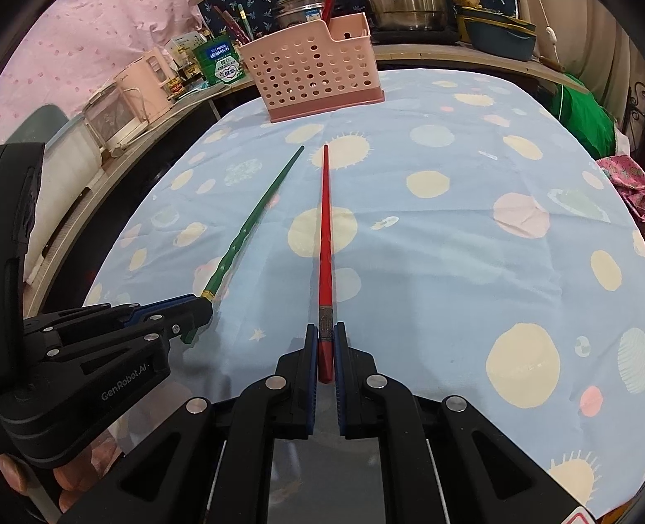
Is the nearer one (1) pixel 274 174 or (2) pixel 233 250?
(2) pixel 233 250

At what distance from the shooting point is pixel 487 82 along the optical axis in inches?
12.60

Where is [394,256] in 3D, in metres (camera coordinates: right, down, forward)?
(0.046, -0.004, 0.158)

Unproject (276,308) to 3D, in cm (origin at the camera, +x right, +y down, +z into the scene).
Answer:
(-2.9, 3.0, 16.1)

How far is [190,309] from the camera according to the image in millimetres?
140

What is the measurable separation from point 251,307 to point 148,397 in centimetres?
11.6

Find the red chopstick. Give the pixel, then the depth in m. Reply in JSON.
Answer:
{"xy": [324, 240], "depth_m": 0.170}

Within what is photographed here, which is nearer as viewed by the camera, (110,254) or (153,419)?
(153,419)

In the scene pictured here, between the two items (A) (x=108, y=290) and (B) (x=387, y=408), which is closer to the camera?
(B) (x=387, y=408)

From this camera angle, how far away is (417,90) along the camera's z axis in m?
0.319

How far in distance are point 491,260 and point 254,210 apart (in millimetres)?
194

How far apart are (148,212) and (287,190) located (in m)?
0.251

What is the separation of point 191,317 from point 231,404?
0.282ft

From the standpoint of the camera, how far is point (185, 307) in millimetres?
136

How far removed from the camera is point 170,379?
0.488 feet

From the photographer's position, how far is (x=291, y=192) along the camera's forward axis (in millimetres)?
230

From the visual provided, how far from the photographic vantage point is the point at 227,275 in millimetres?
192

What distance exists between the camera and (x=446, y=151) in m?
0.206
